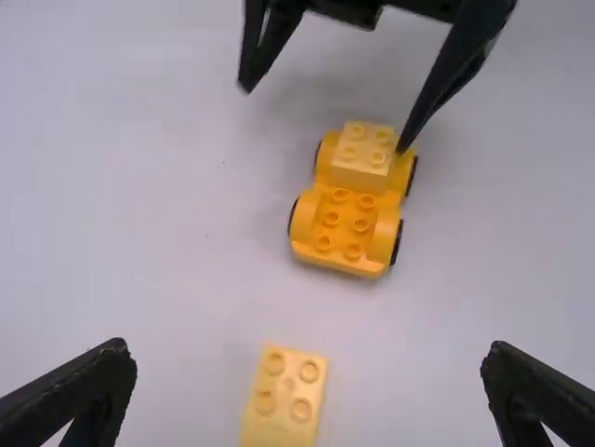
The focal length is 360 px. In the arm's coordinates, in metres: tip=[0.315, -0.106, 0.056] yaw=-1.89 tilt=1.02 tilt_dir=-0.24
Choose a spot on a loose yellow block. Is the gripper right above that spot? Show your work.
Loose yellow block: at (284, 396)
Going straight down, the gripper lands at: (332, 402)
Offset right in the image ≈ -0.020 m
Offset up in the image ≈ 0.000 m
Image right, in the arm's axes = (cos(yaw), sin(yaw)) = (cos(-1.89), sin(-1.89)) = (-0.314, -0.949)
Image up, in the arm's axes = (-sin(yaw), cos(yaw)) = (0.949, -0.314)
Move = offset right · image right + offset up · image up = -0.020 · (-0.314, -0.949) + 0.000 · (0.949, -0.314) = (0.006, 0.019) m
Target = tip + move = (0.315, -0.106) + (0.006, 0.019) = (0.321, -0.087) m
Distance to move = √(0.006² + 0.019²) = 0.01992 m
Lined up (within 0.02 m)? 0.01992 < 0.02, so yes
